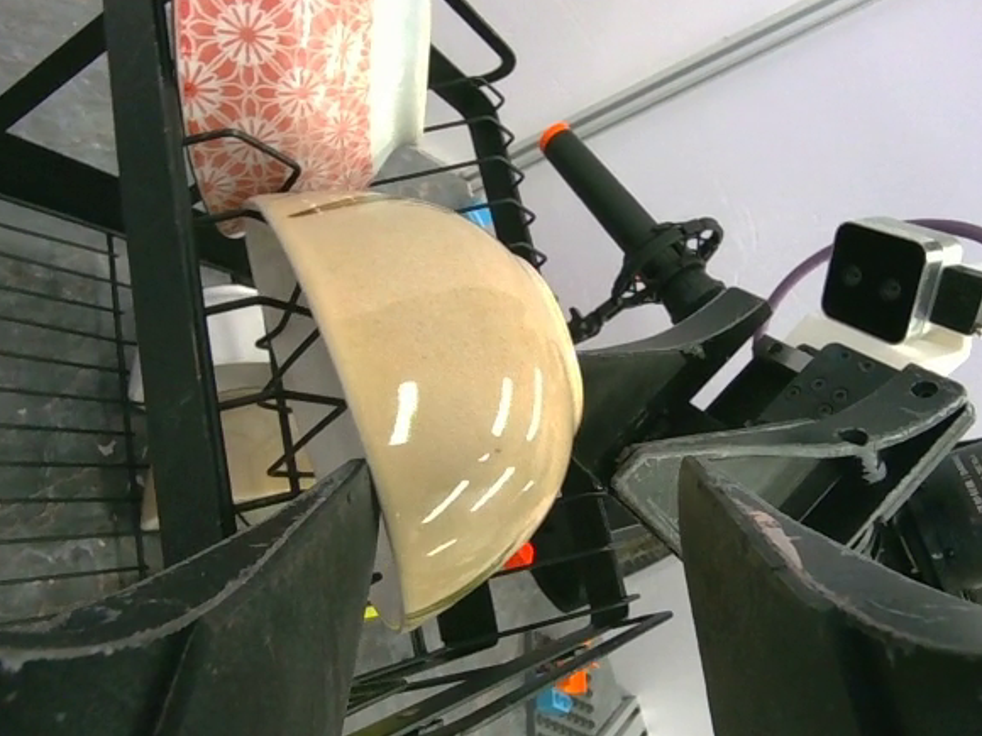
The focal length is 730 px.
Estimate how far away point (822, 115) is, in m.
0.86
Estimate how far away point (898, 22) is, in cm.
83.5
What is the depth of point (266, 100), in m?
0.18
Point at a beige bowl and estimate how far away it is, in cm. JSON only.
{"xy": [446, 357], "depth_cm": 14.8}
